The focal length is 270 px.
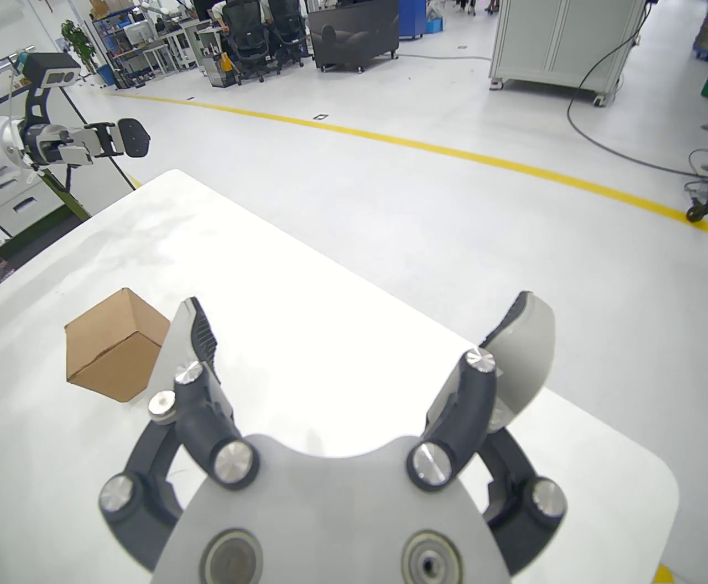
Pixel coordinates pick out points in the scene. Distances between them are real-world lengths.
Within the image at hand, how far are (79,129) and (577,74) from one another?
291.6 cm

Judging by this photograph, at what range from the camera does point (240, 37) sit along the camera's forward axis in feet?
8.884

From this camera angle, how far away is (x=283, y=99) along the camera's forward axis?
2.715m

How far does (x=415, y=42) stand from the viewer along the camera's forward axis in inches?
141.93

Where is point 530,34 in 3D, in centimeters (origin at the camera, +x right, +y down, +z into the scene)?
(139.0, -183.6, 178.4)

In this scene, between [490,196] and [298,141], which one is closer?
[490,196]

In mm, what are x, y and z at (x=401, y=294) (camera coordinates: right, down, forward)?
(222, 60, 1066)

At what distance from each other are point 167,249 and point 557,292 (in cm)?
122.9

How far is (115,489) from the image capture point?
61 millimetres

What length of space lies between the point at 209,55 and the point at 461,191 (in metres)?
3.361

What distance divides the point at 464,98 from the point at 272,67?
2626 millimetres

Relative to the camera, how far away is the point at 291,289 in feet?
1.211

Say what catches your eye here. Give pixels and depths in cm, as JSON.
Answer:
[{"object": "carton", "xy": [113, 346], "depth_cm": 25.8}]

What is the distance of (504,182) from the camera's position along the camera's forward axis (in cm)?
140.6

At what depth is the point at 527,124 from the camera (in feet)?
5.870

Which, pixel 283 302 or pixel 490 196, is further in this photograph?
pixel 490 196

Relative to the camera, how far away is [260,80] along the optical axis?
3.088 meters
